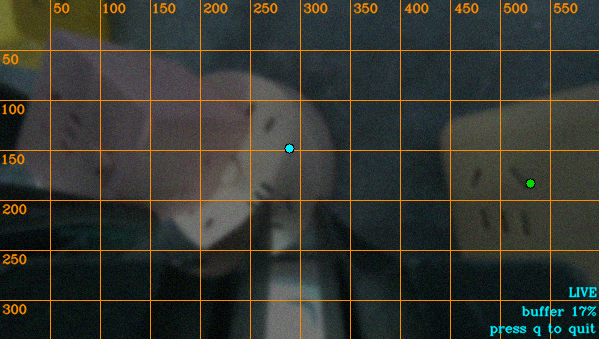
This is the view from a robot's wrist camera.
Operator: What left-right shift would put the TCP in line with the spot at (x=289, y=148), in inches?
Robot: Left by 0.1 inches
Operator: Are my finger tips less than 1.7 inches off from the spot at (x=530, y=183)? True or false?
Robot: False
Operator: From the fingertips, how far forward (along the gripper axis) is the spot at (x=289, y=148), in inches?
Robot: 0.7 inches
